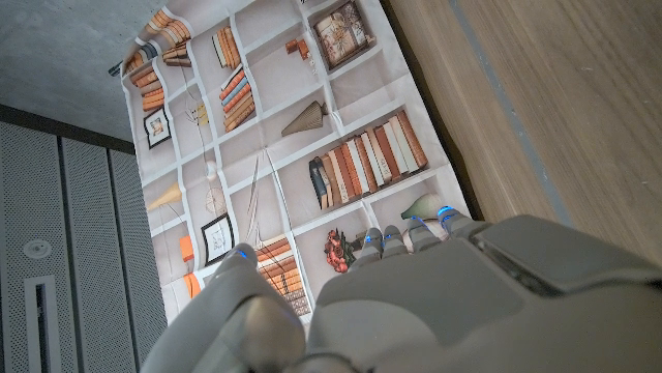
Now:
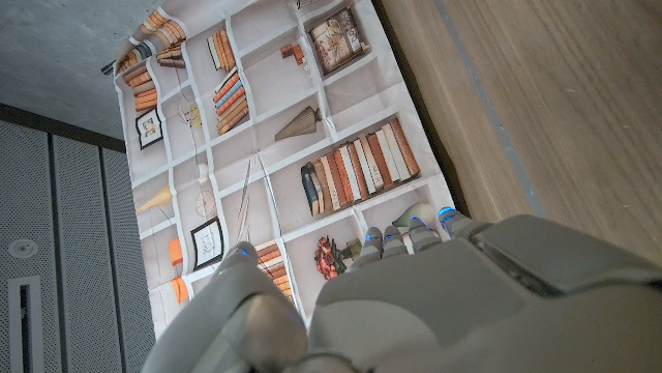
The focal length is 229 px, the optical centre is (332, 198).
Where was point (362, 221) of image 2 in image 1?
[371, 213]
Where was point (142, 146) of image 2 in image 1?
[150, 145]
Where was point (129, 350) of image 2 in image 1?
[142, 347]
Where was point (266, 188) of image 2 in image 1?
[274, 183]
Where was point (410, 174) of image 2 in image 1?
[418, 166]
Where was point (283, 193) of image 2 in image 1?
[292, 187]
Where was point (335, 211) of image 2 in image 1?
[344, 204]
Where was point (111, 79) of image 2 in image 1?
[118, 80]
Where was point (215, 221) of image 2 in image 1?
[225, 217]
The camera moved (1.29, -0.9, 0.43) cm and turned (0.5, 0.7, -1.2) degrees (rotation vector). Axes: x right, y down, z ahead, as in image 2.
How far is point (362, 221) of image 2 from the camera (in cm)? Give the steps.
Same point in image 1: (371, 213)
Lens distortion: small
With the camera's turn undone = (371, 213) rotated by (-0.5, -0.7, 1.2) degrees = (368, 216)
Disparity in x = 368 - 362 = 6 px, too small to triangulate
Depth by eye ≈ 50.0 cm
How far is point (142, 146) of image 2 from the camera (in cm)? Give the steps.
Same point in image 1: (150, 145)
Lens distortion: small
With the camera's turn undone = (150, 145) rotated by (-0.5, -0.7, 1.2) degrees = (147, 143)
Disparity in x = 147 - 142 = 5 px, too small to triangulate
Depth by eye ≈ 72.1 cm
